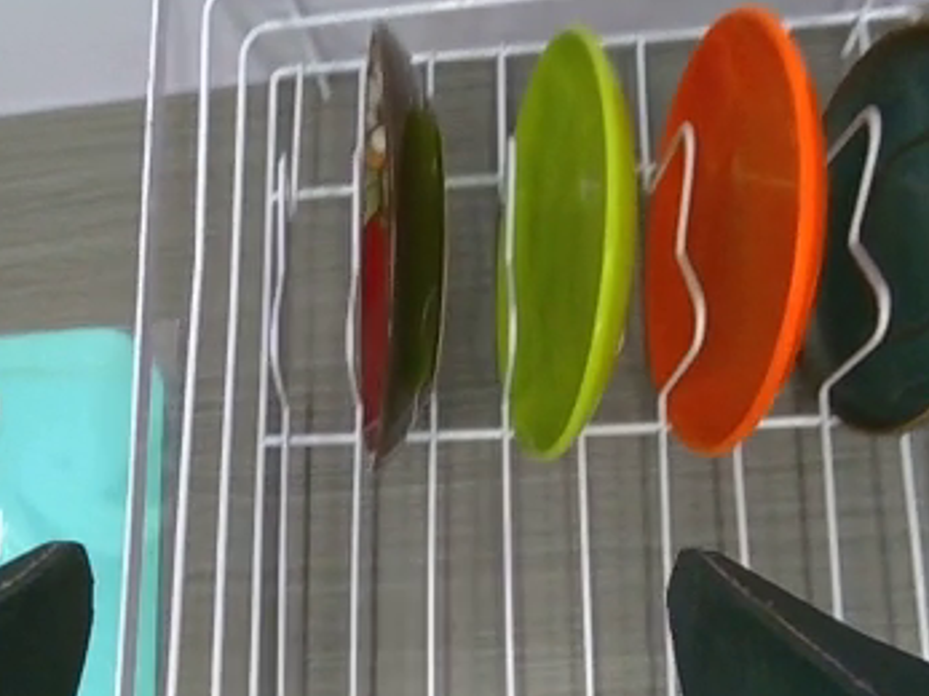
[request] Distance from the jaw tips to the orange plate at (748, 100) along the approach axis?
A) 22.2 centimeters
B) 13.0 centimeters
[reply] A) 22.2 centimeters
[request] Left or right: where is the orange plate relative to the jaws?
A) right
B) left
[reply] A) right
